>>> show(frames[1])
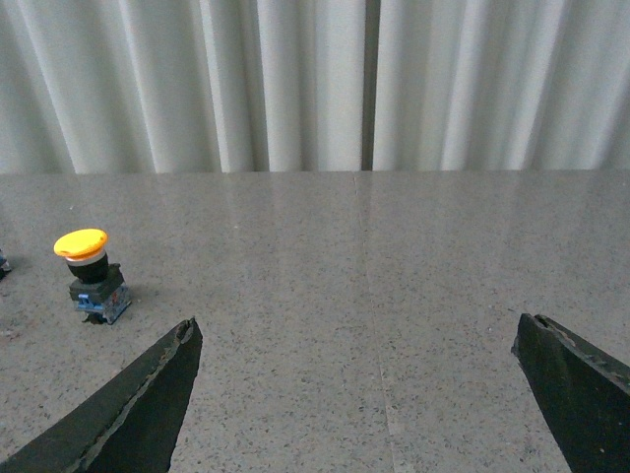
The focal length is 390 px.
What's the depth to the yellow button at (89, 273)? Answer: 12.5 inches
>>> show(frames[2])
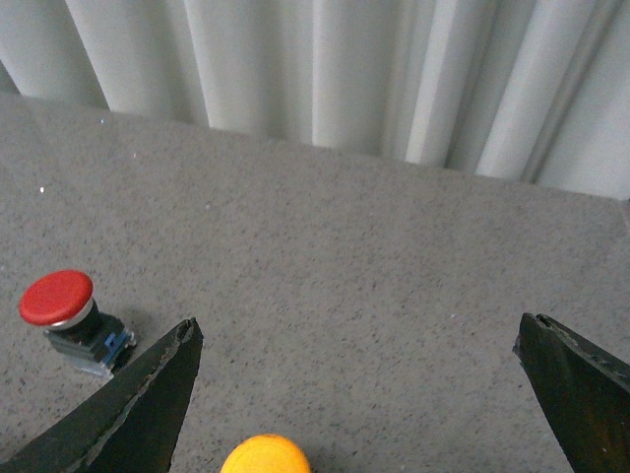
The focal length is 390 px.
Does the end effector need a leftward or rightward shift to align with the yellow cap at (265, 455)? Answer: Left
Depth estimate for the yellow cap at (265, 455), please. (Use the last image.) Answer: 6.5 inches
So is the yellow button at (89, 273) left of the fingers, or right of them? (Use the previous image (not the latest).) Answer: Left
